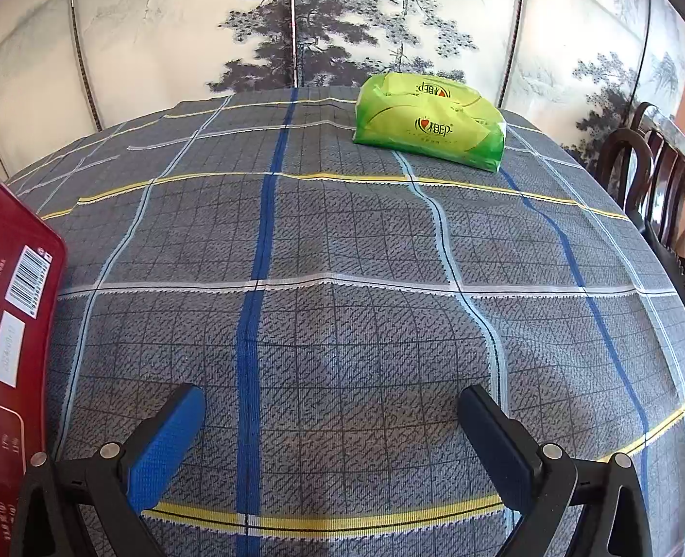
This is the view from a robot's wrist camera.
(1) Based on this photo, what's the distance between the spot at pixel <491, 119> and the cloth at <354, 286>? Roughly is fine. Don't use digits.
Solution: Twenty-one centimetres
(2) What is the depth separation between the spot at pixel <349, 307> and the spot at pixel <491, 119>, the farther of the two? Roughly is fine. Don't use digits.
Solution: Eight centimetres
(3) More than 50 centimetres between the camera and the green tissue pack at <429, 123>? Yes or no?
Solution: No
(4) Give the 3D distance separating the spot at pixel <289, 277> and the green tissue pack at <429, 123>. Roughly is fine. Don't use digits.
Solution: Eighteen centimetres
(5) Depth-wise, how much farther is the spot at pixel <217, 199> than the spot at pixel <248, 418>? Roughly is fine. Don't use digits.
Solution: Nine centimetres
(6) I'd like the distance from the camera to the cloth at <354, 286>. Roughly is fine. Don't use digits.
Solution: Fifteen centimetres
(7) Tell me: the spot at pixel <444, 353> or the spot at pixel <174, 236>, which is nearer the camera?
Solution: The spot at pixel <444, 353>
